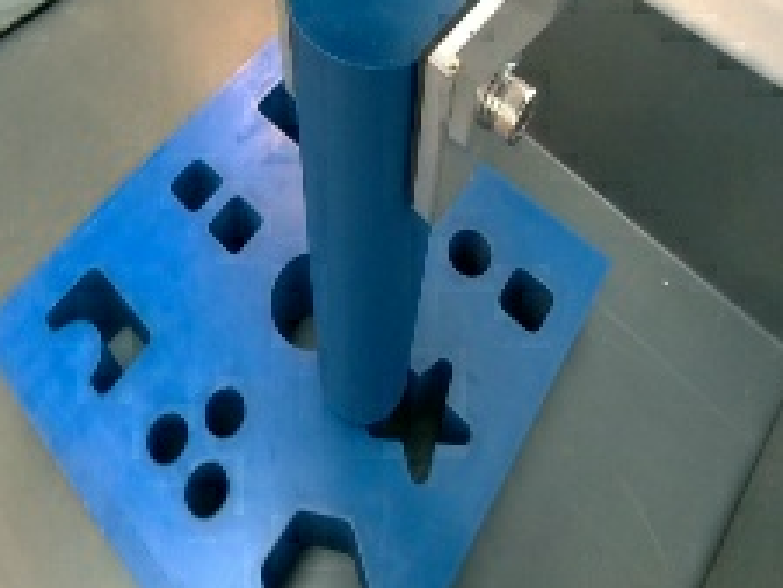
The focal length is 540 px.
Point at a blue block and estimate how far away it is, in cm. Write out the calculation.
Location: (151, 356)
Edge pixels: (54, 255), (488, 506)
Apparent size = sqrt((488 - 54)**2 + (506 - 255)**2) = 501 px
Actual size ~ 23.4 cm
Depth = focal length * actual size / apparent size = 540 * 23.4 / 501 = 25.2 cm
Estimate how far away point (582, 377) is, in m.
0.303
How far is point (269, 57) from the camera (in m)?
0.350
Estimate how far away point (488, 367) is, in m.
0.254
